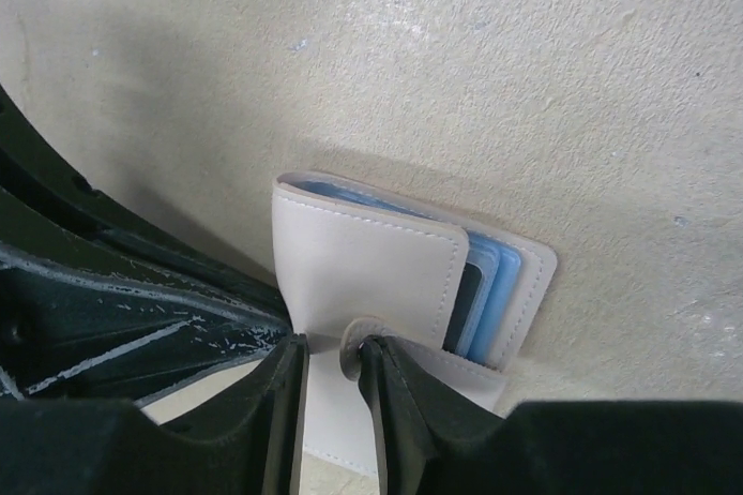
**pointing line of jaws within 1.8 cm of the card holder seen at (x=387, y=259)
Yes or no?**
No.

